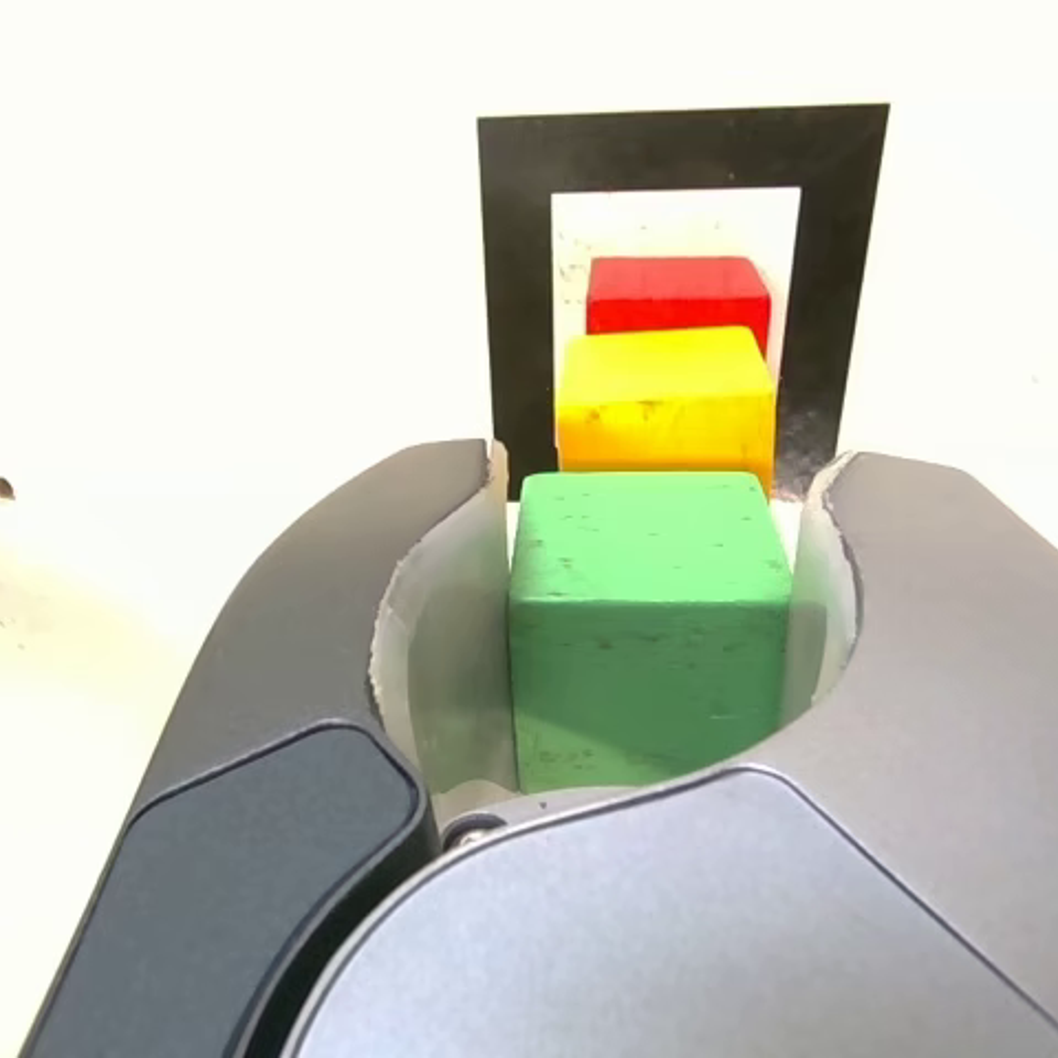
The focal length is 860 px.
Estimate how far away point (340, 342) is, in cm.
23.5
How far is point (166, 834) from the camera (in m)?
0.067
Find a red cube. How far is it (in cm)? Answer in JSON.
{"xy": [635, 292], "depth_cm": 19.2}
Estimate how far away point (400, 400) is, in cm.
24.1
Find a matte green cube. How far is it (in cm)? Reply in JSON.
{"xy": [635, 684], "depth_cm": 11.4}
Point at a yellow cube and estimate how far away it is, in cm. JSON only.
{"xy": [646, 397], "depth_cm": 15.2}
